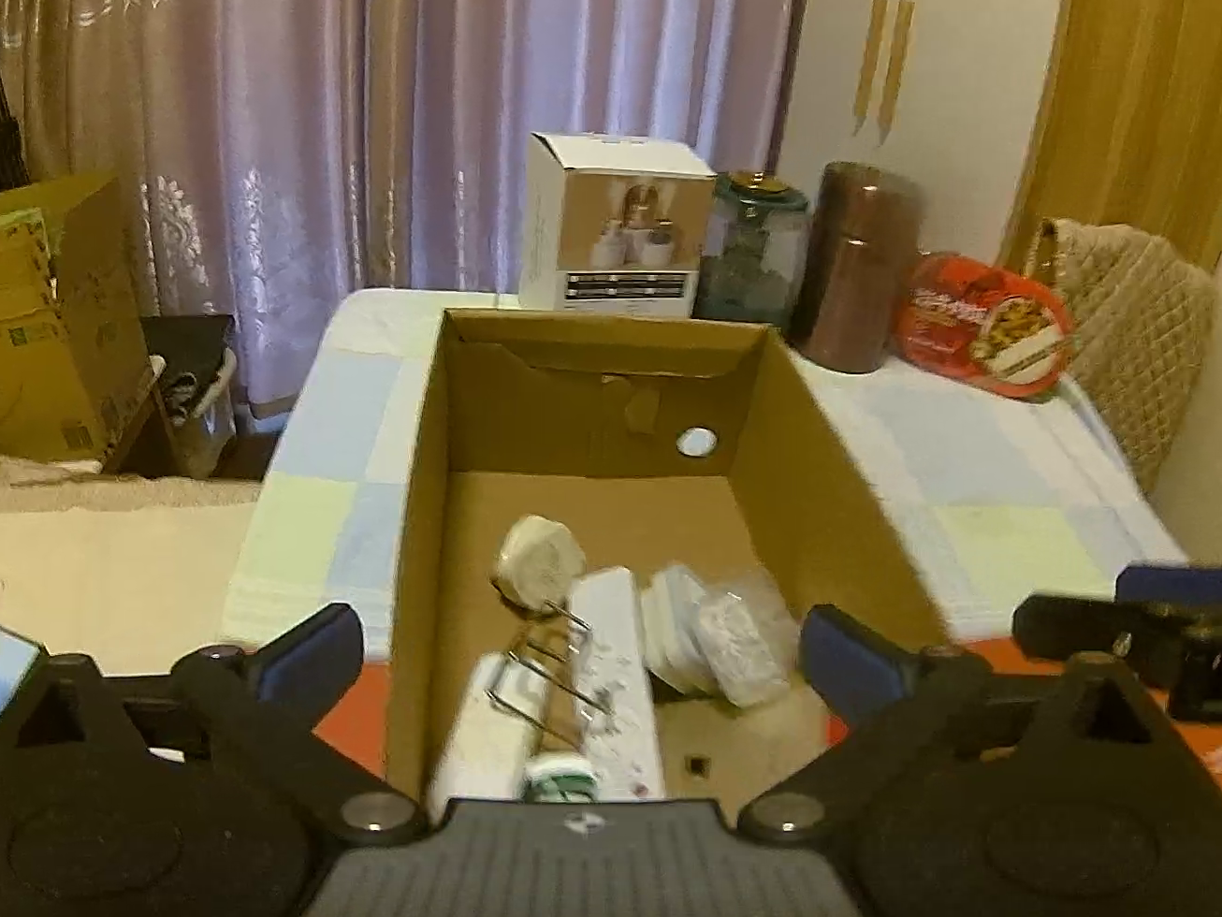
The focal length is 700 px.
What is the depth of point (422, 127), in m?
1.34
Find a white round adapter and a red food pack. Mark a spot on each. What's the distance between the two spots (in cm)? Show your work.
White round adapter: pixel (542, 563), depth ≈ 39.1 cm
Red food pack: pixel (991, 325), depth ≈ 65.6 cm
Difference across the image ≈ 50.0 cm
Depth difference = 65.6 - 39.1 = 26.5 cm
Distance = sqrt(difference across the image^2 + depth difference^2) = sqrt(50.0^2 + 26.5^2) = 56.6 cm
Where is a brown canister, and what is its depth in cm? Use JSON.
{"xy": [855, 269], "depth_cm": 62.4}
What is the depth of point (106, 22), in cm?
106.4
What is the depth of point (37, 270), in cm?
72.9
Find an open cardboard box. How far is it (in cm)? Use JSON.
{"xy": [827, 484], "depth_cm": 36.3}
